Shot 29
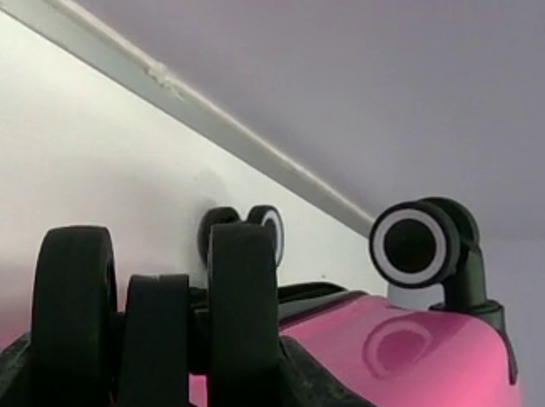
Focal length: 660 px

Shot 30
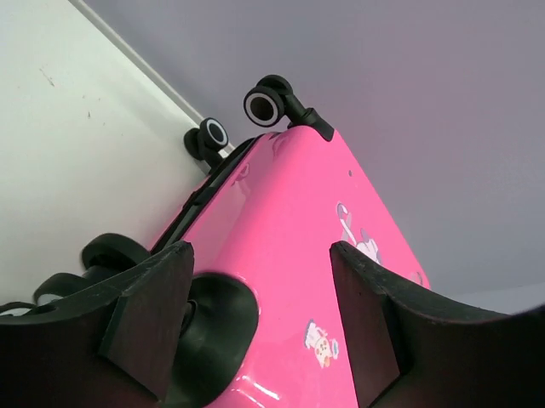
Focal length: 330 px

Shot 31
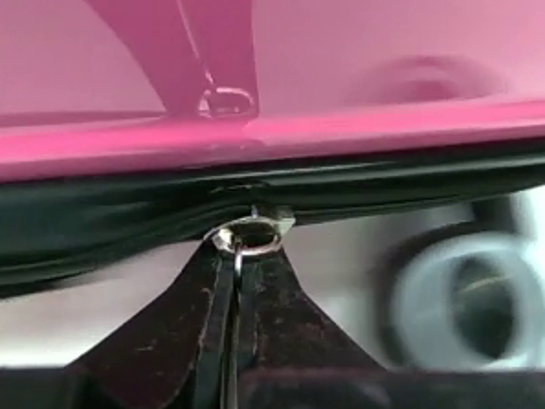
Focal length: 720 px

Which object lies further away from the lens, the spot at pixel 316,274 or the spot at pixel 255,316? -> the spot at pixel 316,274
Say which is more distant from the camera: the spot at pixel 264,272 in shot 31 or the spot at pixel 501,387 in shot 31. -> the spot at pixel 264,272 in shot 31
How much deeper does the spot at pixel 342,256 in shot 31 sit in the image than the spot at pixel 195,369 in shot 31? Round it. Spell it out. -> sixteen centimetres
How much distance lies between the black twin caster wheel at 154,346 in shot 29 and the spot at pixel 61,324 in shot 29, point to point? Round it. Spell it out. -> two centimetres
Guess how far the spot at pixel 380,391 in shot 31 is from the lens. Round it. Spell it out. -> three centimetres
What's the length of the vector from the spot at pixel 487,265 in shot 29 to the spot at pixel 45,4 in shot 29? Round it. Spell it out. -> sixty-nine centimetres
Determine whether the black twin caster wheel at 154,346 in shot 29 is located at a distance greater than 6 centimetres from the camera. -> yes
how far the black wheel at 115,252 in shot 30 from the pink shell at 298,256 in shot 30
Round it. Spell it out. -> fourteen centimetres
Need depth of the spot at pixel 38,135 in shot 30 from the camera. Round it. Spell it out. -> thirty-six centimetres
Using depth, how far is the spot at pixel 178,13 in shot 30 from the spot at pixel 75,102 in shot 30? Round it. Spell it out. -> nineteen centimetres
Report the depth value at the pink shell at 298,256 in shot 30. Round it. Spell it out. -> twenty-eight centimetres
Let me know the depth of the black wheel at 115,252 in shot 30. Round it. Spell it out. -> twenty centimetres
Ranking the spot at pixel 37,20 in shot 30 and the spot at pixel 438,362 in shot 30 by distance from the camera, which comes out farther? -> the spot at pixel 37,20 in shot 30
